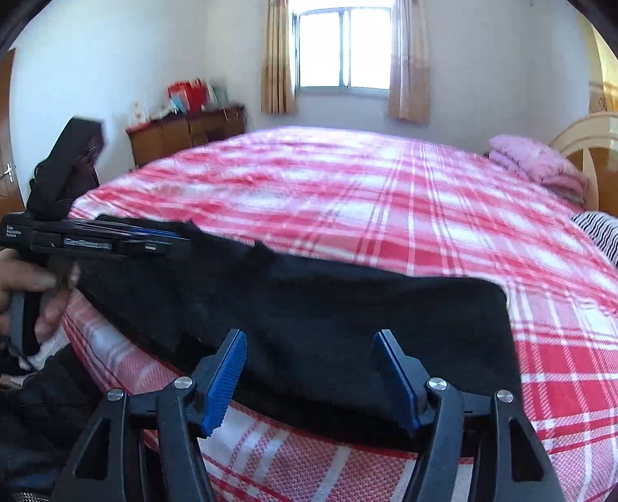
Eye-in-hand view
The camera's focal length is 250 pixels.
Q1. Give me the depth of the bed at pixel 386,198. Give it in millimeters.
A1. 413

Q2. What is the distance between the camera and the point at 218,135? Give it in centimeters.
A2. 220

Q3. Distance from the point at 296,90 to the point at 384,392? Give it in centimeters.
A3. 266

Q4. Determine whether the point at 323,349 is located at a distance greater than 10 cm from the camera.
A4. yes

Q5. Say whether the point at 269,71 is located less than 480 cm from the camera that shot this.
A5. yes

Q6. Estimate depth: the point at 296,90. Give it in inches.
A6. 85

